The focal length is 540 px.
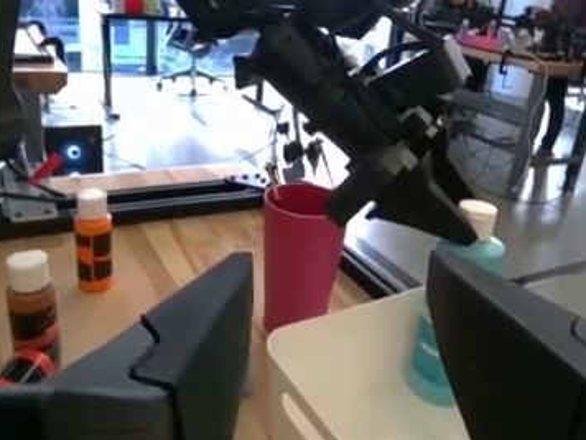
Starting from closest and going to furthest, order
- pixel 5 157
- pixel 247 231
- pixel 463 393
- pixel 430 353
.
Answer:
pixel 463 393
pixel 430 353
pixel 5 157
pixel 247 231

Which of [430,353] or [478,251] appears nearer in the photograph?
[478,251]

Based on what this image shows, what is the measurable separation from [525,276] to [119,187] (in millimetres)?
2124

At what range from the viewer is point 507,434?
0.262 feet

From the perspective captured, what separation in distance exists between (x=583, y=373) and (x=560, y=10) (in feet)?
12.408

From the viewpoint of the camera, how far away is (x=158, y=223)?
27.26 inches

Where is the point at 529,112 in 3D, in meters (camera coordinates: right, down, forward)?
(1.390, -0.630, 3.084)

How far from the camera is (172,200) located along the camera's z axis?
2.368 feet

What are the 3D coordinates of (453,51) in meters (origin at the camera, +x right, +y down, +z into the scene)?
(0.110, -0.115, 0.356)

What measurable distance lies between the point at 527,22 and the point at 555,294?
6.243 feet

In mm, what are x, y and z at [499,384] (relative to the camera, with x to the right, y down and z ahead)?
(31, 25, 82)

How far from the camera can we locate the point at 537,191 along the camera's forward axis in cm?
342.3

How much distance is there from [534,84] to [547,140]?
0.533 metres

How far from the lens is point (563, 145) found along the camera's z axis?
355.5 cm

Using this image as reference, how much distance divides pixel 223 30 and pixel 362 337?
0.254 meters

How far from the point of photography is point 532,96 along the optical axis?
305.3 cm

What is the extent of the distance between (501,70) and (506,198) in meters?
0.784

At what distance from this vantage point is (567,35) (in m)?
3.120

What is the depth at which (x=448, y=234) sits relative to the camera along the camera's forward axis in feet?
1.231

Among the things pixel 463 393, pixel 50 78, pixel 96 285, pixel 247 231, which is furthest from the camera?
pixel 50 78

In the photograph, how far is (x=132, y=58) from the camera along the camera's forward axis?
14.881 ft

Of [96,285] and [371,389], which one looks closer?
[371,389]

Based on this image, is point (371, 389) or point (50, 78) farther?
point (50, 78)
